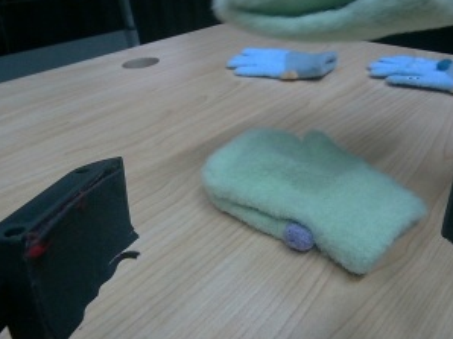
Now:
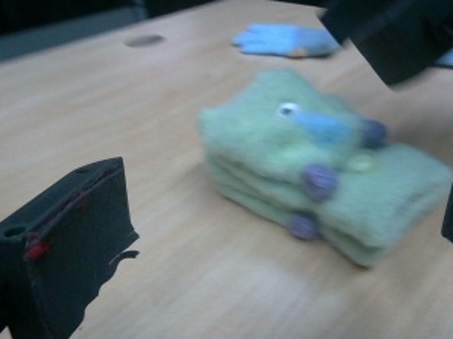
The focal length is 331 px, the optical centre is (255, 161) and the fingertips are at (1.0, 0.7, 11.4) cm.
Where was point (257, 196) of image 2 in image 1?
[255, 211]
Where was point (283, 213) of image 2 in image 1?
[280, 227]
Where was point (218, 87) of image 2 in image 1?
[213, 107]
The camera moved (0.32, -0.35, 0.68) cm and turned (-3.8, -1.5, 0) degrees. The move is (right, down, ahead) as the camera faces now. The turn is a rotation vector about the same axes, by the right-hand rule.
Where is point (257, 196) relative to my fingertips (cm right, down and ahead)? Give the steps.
Same point in image 1: (255, 211)
Lens distortion: small
With the camera's turn undone = (255, 211) rotated by (3.8, 1.5, 0) degrees = (264, 189)
Disparity in x = 264 − 257 = 7 px, too small to triangulate
Estimated depth ≈ 17.1 cm
Right of the camera = (x − centre x) × depth ÷ focal length = (257 − 255) × 17.1 ÷ 331 = 0.1 cm
Down from the camera = (y − centre y) × depth ÷ focal length = (196 − 161) × 17.1 ÷ 331 = 1.8 cm
From the fingertips = (right, down, depth) − fingertips = (0.1, 1.8, 17.1) − (1.0, 0.7, 11.4) = (-0.9, 1.1, 5.7) cm
Is that point where the fingertips would close? no
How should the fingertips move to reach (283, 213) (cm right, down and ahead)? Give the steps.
Same point in image 1: (280, 227)
Lens distortion: small
With the camera's turn undone = (280, 227) rotated by (3.8, 1.5, 0) degrees = (288, 205)
Disparity in y = 205 − 213 = -8 px, too small to triangulate
Estimated depth ≈ 16.4 cm
Right of the camera = (x − centre x) × depth ÷ focal length = (283 − 255) × 16.4 ÷ 331 = 1.4 cm
Down from the camera = (y − centre y) × depth ÷ focal length = (213 − 161) × 16.4 ÷ 331 = 2.6 cm
From the fingertips = (right, down, depth) − fingertips = (1.4, 2.6, 16.4) − (1.0, 0.7, 11.4) = (0.4, 1.9, 5.0) cm
Is that point where the fingertips would close? no
